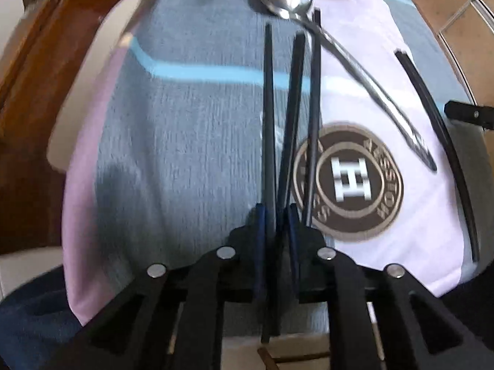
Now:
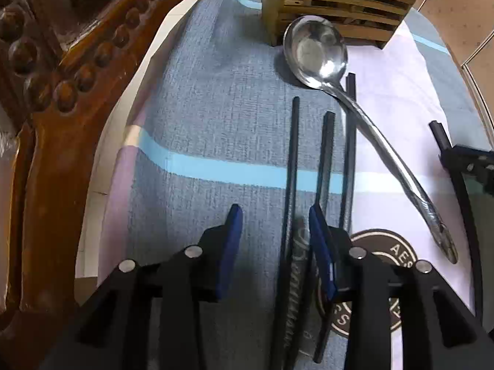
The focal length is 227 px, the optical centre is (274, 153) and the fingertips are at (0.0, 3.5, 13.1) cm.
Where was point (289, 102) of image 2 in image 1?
[262, 27]
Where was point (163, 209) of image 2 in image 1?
[145, 99]
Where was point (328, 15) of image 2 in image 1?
out of view
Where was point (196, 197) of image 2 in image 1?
[175, 92]
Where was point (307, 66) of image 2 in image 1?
out of view
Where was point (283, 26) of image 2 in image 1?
out of view
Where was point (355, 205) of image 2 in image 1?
[324, 101]
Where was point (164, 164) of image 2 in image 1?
[149, 68]
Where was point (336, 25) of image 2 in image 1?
out of view
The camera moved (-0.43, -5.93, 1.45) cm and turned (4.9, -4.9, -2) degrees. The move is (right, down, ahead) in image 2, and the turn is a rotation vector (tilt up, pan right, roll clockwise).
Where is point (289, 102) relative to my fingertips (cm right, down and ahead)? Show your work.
In image 1: (262, 27)
Lens distortion: too large to triangulate
Depth ≈ 17.7 cm
Right of the camera = (x - centre x) · depth / focal length = (289 - 274) · 17.7 / 227 = 1.2 cm
Down from the camera = (y - centre y) · depth / focal length = (102 - 153) · 17.7 / 227 = -4.0 cm
From the fingertips = (right, down, depth) - fingertips = (1.2, -4.0, 17.7) - (0.0, 3.5, 13.1) = (1.2, -7.5, 4.6) cm
Between the fingers? no
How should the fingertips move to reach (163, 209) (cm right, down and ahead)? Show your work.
In image 1: (145, 99)
Lens distortion: too large to triangulate
Depth ≈ 12.1 cm
Right of the camera ≈ -6.6 cm
Down from the camera ≈ 3.3 cm
From the fingertips = (right, down, depth) - fingertips = (-6.6, 3.3, 12.1) - (0.0, 3.5, 13.1) = (-6.6, -0.2, -1.0) cm
Between the fingers? no
